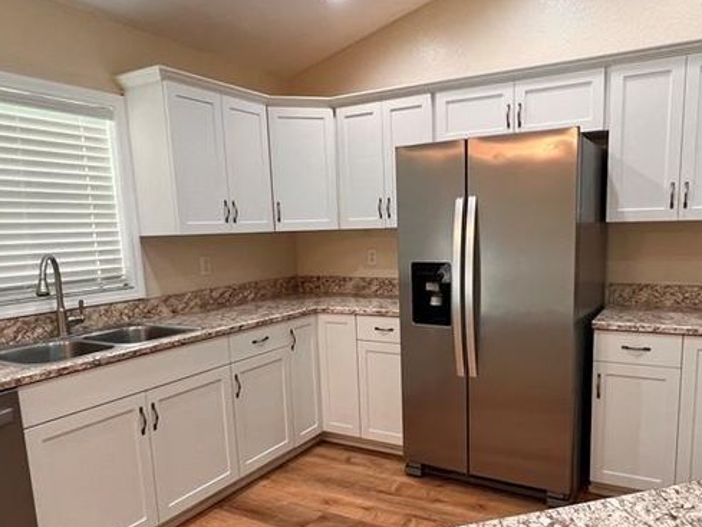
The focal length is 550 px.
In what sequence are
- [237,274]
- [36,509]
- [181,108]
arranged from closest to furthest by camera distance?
[36,509] < [181,108] < [237,274]

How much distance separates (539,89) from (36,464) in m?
2.88

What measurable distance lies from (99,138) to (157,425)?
5.20 ft

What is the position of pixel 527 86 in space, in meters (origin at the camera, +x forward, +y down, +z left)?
(2.98, -0.93, -0.97)

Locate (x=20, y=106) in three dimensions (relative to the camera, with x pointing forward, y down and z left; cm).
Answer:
(282, -71, 153)

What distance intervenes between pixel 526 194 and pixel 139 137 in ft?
6.83

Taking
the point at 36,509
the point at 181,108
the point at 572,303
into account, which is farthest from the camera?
the point at 181,108

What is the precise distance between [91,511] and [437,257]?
1.94 meters

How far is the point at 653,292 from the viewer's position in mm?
2921

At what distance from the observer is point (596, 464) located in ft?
8.55

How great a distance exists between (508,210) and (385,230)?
1.42m

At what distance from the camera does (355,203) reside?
3.66 metres

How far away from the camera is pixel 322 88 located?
4142 mm

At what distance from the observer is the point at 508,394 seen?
8.74 ft

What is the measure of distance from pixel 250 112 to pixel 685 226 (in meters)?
2.61

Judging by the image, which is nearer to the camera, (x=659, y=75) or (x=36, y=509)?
(x=36, y=509)

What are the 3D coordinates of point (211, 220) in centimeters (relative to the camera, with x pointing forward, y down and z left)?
(327, -22, 78)

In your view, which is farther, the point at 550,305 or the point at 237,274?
the point at 237,274

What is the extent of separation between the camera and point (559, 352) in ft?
8.22

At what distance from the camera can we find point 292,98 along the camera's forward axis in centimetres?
368

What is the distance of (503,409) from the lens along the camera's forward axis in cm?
269

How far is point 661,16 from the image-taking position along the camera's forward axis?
286cm

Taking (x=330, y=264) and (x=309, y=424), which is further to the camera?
(x=330, y=264)
